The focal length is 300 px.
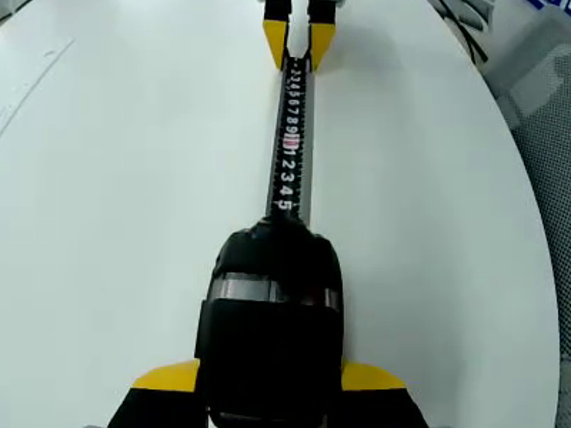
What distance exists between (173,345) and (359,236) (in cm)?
13.2

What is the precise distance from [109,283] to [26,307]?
0.081 meters

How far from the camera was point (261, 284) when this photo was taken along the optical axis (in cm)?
8.0

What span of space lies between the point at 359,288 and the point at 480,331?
0.095 meters

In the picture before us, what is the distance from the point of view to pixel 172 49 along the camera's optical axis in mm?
292

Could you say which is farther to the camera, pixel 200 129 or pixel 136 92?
pixel 136 92

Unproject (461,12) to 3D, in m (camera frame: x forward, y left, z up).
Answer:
(1.377, -1.146, 1.314)

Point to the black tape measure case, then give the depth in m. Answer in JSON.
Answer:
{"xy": [270, 327], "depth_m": 0.076}

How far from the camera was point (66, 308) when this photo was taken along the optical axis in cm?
15.6

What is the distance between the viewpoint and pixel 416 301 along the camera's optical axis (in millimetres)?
171

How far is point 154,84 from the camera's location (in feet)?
0.848

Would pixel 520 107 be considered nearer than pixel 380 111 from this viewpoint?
No

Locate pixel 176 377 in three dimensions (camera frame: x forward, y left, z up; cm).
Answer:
(8.5, 3.6, -5.4)

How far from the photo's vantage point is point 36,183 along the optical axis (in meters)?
0.202

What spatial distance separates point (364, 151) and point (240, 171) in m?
0.095

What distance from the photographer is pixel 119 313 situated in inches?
6.23

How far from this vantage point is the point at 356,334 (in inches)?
6.35

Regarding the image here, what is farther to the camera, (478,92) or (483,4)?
(483,4)
